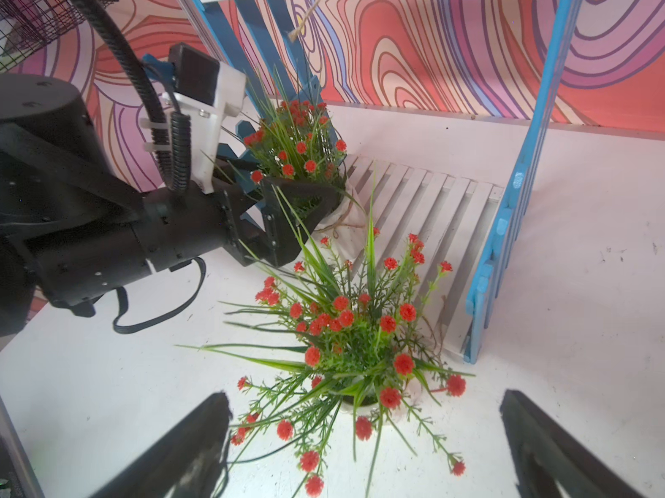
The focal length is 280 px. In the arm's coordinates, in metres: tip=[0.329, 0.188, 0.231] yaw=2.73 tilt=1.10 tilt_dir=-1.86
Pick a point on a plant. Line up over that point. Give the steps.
Plant: at (348, 310)
Spot straight below the gripper: (423, 446)
Error right in the picture: about -0.027 m
Error up in the picture: about 0.057 m
Picture right, in the arm's axes = (cos(yaw), sin(yaw)) = (cos(2.73), sin(2.73)) = (-0.916, 0.400)
Picture up, in the arm's axes = (-sin(yaw), cos(yaw)) = (-0.400, -0.916)
Move = error right * picture right + error up * picture up = -0.027 * (-0.916, 0.400) + 0.057 * (-0.400, -0.916) = (0.002, -0.063) m
Target = tip + move = (0.329, 0.188) + (0.002, -0.063) = (0.331, 0.125) m
Distance to move = sqrt(0.002^2 + (-0.063)^2) = 0.063 m
Lined up before moving (within 0.02 m)? 0.063 >= 0.02, so no
